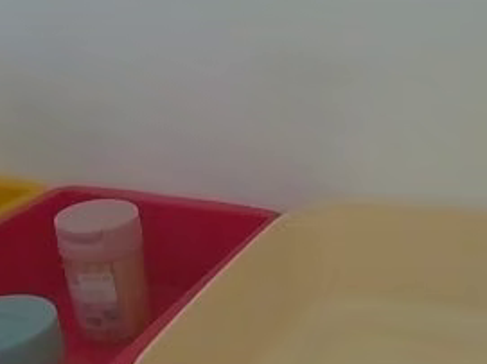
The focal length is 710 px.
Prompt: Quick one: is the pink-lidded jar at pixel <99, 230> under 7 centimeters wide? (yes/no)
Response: Yes

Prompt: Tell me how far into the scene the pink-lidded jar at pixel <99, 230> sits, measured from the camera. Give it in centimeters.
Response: 41.3 centimeters

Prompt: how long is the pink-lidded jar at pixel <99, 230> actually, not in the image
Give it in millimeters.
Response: 90 millimeters

